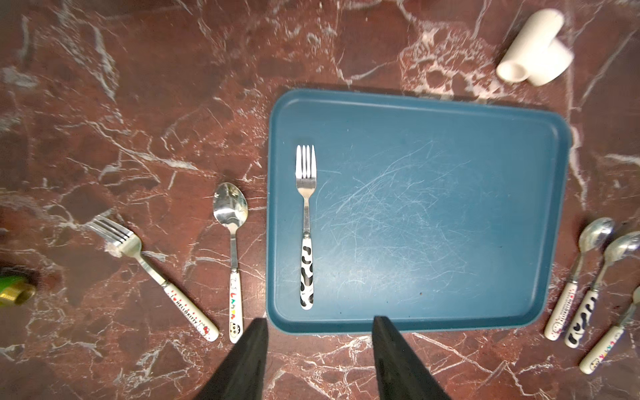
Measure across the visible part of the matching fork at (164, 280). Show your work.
Actual span ≈ 18.3 cm
Edge pixels: (96, 215), (218, 332)
Span in pixels = √((218 - 96)² + (332 - 215)²) = 169 px
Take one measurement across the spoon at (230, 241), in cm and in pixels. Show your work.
Actual span ≈ 17.6 cm
Edge pixels: (230, 183), (230, 340)
Span in pixels = 340 - 183 = 157 px
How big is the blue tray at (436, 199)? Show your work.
Actual span ≈ 38.4 cm
Edge pixels: (267, 210), (558, 224)
Span in pixels = √((558 - 267)² + (224 - 210)²) = 291 px
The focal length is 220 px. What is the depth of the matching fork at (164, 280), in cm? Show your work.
Distance = focal length · actual span / span in pixels = 220 · 18.3 / 169 = 23.8 cm
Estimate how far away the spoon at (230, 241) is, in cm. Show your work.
Distance = focal length · actual span / span in pixels = 220 · 17.6 / 157 = 24.7 cm
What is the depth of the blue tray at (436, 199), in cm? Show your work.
Distance = focal length · actual span / span in pixels = 220 · 38.4 / 291 = 29.0 cm
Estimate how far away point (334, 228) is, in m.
0.270
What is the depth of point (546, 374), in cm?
34.1
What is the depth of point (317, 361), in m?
0.295
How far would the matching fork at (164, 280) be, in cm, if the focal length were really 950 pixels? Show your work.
Distance = focal length · actual span / span in pixels = 950 · 18.3 / 169 = 102.9 cm
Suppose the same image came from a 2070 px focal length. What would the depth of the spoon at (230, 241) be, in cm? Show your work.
Distance = focal length · actual span / span in pixels = 2070 · 17.6 / 157 = 232.1 cm
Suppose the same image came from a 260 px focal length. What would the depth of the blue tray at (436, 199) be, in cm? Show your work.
Distance = focal length · actual span / span in pixels = 260 · 38.4 / 291 = 34.3 cm
